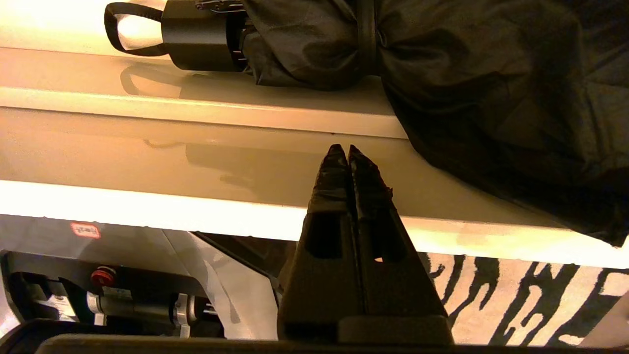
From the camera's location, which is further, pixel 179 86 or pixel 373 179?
pixel 179 86

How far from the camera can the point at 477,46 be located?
5.14 inches

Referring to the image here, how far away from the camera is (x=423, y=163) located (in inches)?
5.90

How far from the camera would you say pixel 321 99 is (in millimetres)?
166

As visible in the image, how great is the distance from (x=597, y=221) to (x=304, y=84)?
0.134 m

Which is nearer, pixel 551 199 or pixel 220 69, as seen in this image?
pixel 551 199

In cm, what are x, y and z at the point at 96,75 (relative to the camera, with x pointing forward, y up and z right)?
(18.2, 5.9, -12.7)

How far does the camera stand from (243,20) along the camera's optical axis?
0.152 meters

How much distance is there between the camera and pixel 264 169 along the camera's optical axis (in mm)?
148

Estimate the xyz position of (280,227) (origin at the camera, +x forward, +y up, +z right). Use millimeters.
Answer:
(132, -21, -15)

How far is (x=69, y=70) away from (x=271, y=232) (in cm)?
16.3

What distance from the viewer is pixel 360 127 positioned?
16.3 cm

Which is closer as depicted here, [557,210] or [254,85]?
[557,210]

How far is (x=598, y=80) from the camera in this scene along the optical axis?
11.6 cm

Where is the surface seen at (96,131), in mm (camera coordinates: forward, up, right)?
(167, 24, -117)

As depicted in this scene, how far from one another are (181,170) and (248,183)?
1.31 inches

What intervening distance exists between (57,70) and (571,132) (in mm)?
266

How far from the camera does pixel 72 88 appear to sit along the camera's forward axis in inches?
6.77

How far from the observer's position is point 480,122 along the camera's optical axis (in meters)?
0.142

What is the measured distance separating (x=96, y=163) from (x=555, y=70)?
0.199m

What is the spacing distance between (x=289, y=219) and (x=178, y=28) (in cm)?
10.7
